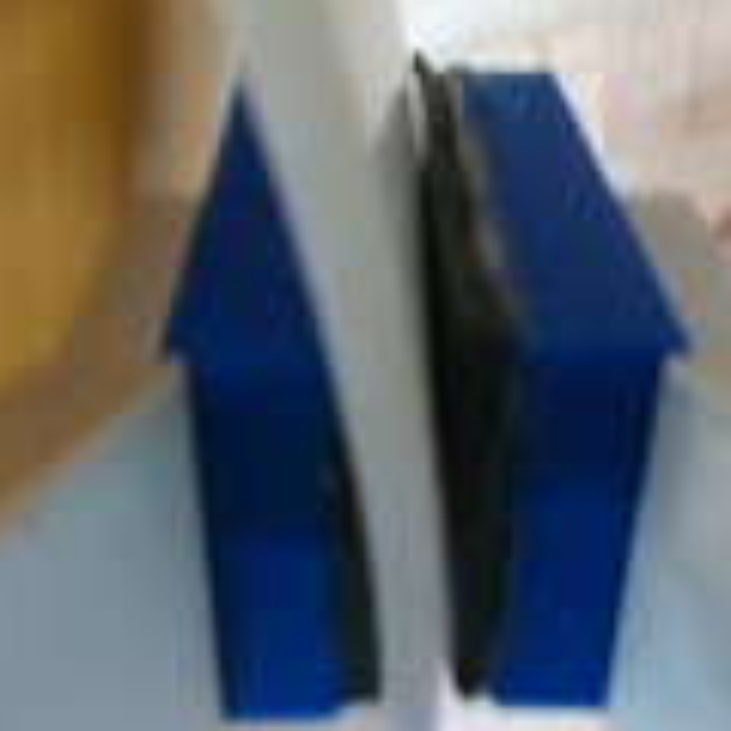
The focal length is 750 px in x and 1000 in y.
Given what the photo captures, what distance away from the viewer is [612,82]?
0.796 feet

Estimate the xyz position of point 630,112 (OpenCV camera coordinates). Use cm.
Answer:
(8.6, -6.2, 24.7)

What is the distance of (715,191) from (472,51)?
92mm

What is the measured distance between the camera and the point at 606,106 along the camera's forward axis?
0.806 ft

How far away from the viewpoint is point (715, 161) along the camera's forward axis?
0.831 ft

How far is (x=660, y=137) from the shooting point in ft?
0.820

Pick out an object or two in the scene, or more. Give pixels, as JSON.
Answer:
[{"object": "bowl", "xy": [338, 313]}]

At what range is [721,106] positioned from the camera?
0.808 feet

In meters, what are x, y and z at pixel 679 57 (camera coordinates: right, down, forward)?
(0.099, -0.073, 0.240)

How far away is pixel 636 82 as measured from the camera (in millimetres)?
243

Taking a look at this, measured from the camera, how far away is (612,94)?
24.4 cm

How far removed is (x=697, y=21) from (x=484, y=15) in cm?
6.7

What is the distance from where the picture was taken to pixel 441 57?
238 mm
